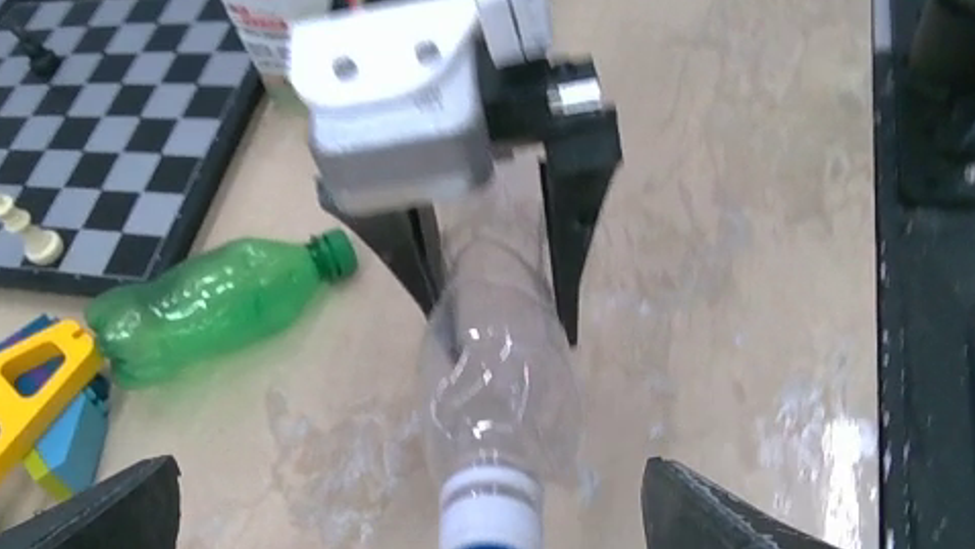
The green bottle seen at 241,292 is how far from the camera? 47.0 centimeters.
how far is the hand from the cap seen at 490,527 at the finger tips 7.9 centimeters.
In which direction and by how much should the end effector translate sideways to align with the green bottle seen at 241,292? Left 11.4 centimeters.
